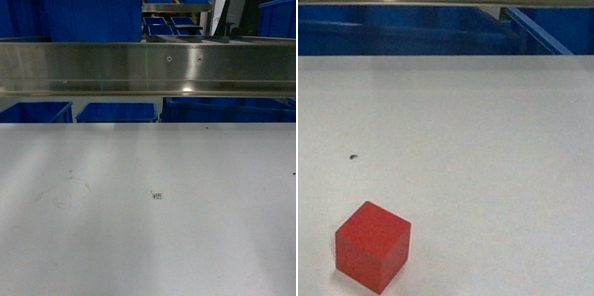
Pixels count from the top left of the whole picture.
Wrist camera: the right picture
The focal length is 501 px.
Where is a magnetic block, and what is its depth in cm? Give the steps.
Location: (373, 245)
Edges: (351, 278), (391, 212)
Size in the image = sqrt((391 - 351)^2 + (278 - 212)^2) = 77 px
True size ≈ 4.8 cm
Distance from the camera = focal length * true size / size in the image = 501 * 4.8 / 77 = 31.2 cm
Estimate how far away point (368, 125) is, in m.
0.464
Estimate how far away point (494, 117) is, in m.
0.484
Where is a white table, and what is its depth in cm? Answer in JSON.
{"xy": [521, 139], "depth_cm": 45.2}
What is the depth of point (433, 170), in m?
0.411
